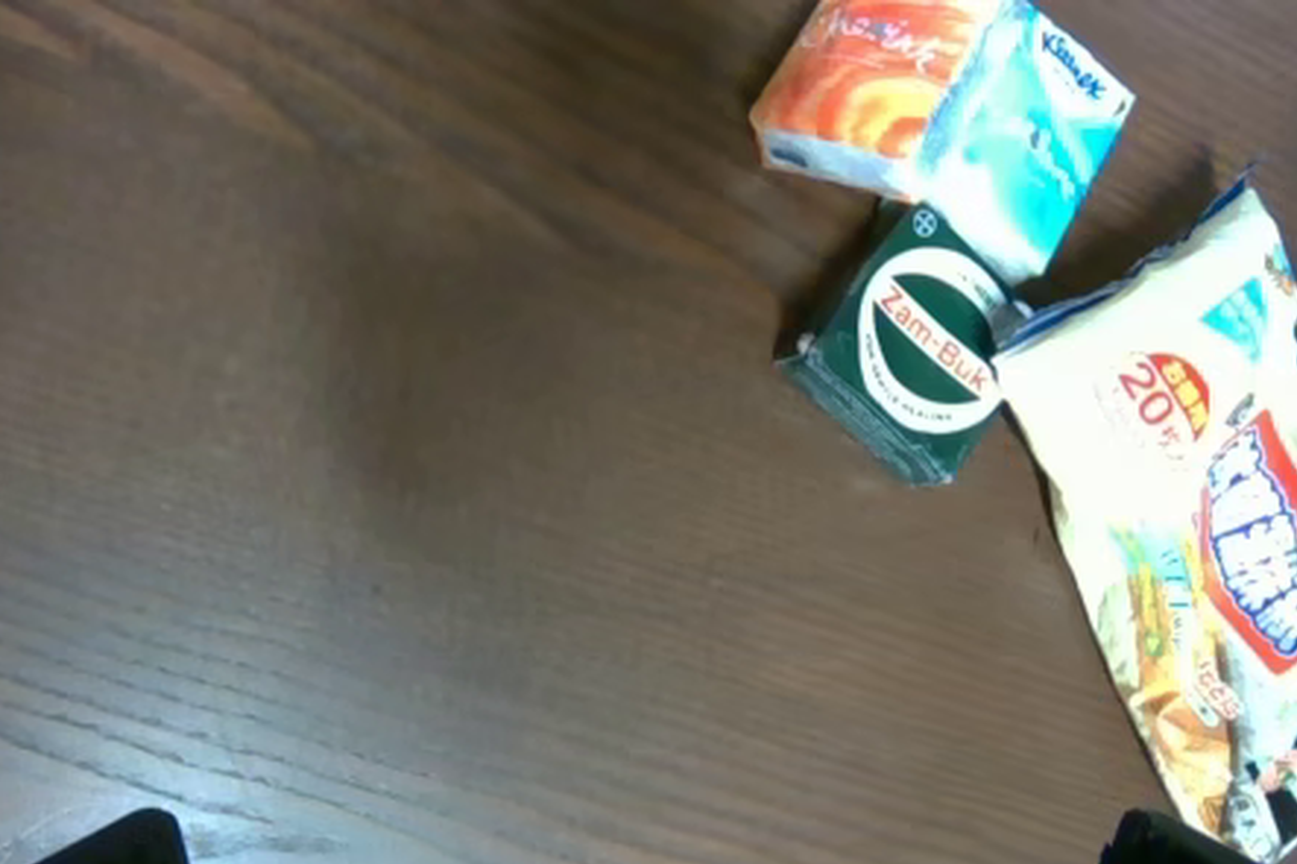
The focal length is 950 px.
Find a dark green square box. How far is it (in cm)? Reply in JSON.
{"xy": [894, 355], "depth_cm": 28.3}
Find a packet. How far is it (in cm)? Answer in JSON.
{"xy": [1283, 669], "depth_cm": 32.2}
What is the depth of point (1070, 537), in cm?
30.9
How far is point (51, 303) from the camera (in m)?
0.243
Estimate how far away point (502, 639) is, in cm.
27.5
